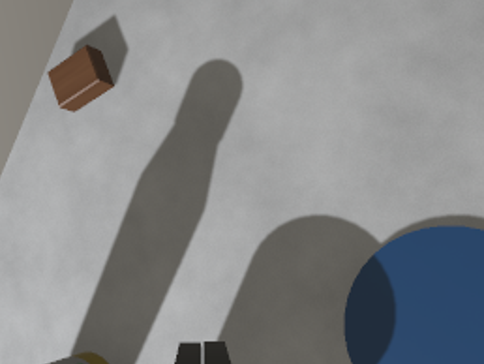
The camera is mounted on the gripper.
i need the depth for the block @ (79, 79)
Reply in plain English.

As far as I can tell, the block @ (79, 79) is 34.4 cm from the camera.

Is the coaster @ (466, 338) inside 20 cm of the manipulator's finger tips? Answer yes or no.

Yes

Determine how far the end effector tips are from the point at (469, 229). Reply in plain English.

Measured at the fingertips, my distance to the point at (469, 229) is 15.6 cm.

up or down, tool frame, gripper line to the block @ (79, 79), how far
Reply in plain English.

For the arm to point straight at the block @ (79, 79), its up/down shift in the gripper's own frame is 9.3 cm up.

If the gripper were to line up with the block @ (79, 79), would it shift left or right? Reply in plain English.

Relative to the gripper, the block @ (79, 79) is on the left.

